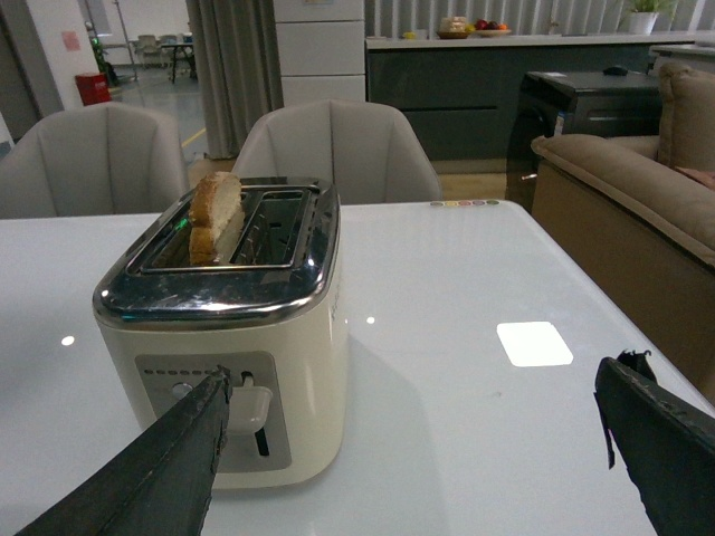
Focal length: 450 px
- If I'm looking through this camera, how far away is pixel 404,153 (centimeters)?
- I'd estimate 100.1 cm.
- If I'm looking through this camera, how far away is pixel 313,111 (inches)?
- 41.2 in or so.
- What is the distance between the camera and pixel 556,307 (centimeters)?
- It's roughly 57.4 cm from the lens.
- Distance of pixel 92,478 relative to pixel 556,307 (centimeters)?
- Straight line: 58.8 cm.
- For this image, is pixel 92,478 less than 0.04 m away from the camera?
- No.
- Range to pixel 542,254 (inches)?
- Close to 27.5 in.
